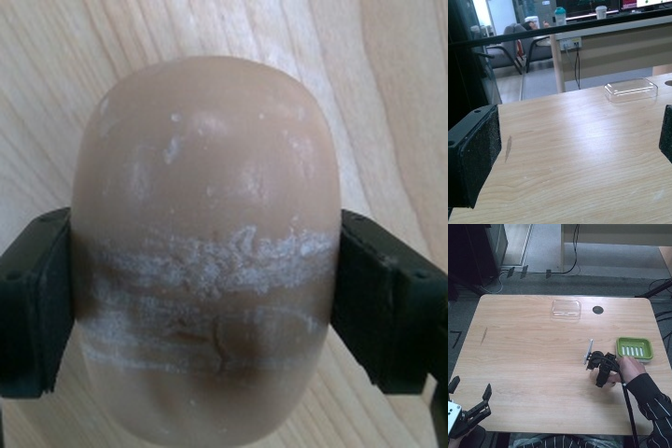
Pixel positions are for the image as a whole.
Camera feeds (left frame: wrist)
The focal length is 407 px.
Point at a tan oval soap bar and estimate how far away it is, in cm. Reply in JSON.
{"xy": [206, 234], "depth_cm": 7.1}
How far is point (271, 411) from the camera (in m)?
0.09
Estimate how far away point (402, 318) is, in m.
0.07
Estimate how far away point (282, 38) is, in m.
0.11
